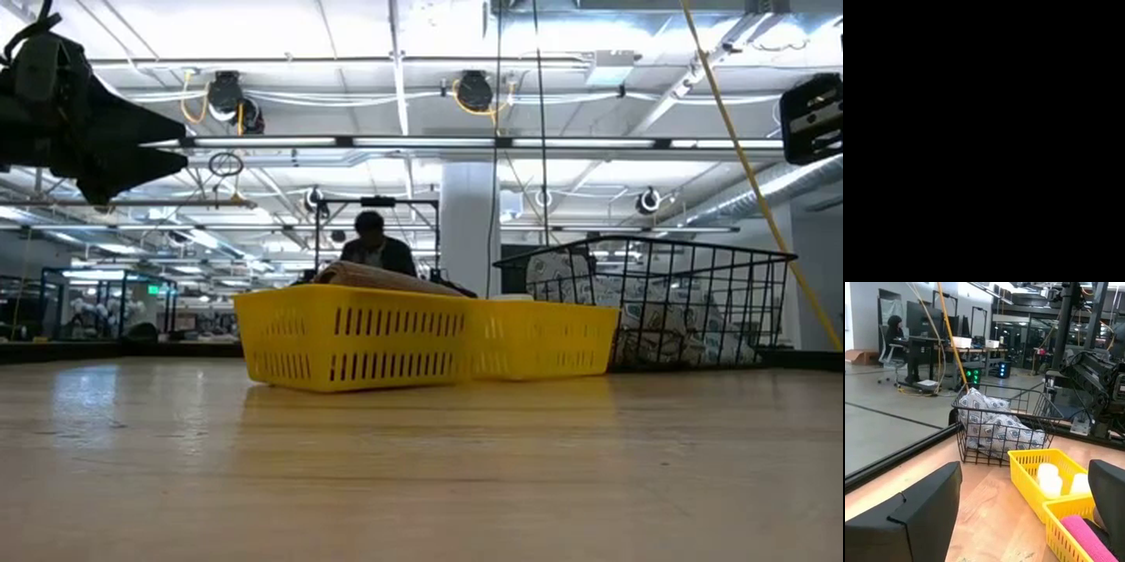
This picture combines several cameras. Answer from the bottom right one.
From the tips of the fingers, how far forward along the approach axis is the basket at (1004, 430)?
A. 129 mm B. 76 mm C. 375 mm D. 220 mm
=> C. 375 mm
